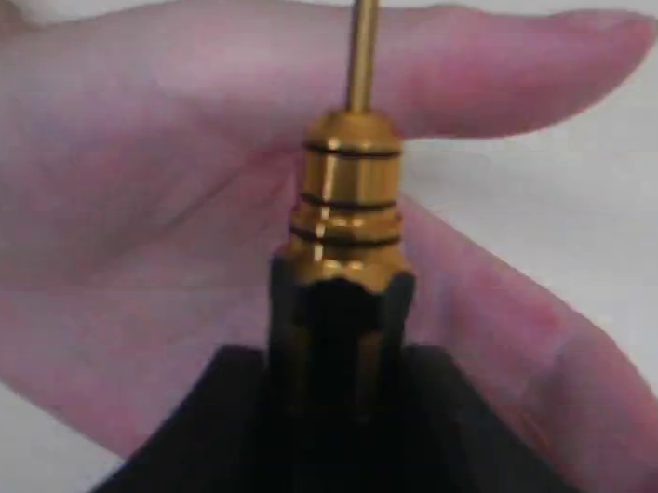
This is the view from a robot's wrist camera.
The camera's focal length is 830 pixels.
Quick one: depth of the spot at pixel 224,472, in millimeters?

85mm

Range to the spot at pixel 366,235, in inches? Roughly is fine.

4in

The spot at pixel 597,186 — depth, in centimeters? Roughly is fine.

20cm

